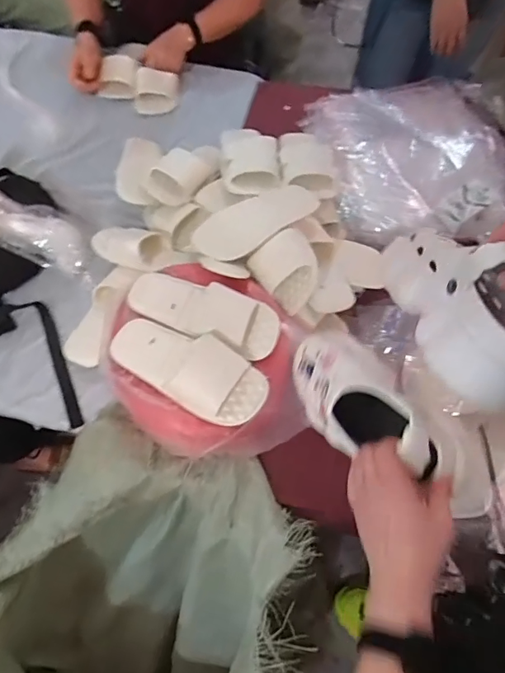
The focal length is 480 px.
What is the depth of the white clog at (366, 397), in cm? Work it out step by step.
Edges: (299, 343), (434, 472)
Physical size ≈ 22.1 cm
Size in pixels = √((434 − 299)² + (472 − 343)²) = 187 px
Depth = focal length × physical size / size in pixels = 480 × 22.1 / 187 = 56.7 cm
